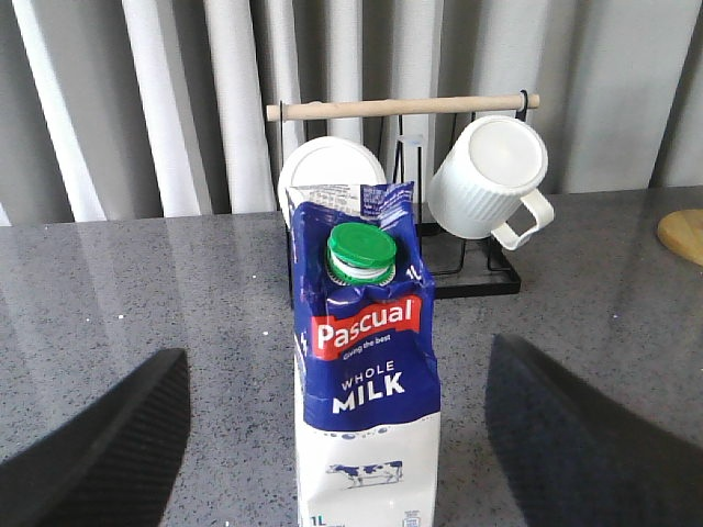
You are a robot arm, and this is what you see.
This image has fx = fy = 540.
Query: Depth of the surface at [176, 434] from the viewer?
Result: ~98 millimeters
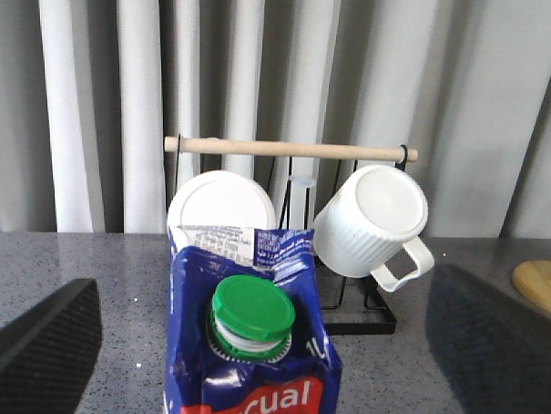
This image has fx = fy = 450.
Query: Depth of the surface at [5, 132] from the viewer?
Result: ~524 millimeters
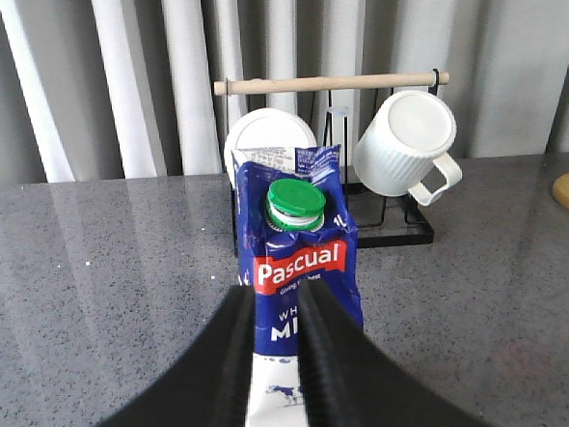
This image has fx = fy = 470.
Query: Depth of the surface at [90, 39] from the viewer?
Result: ~604 millimeters
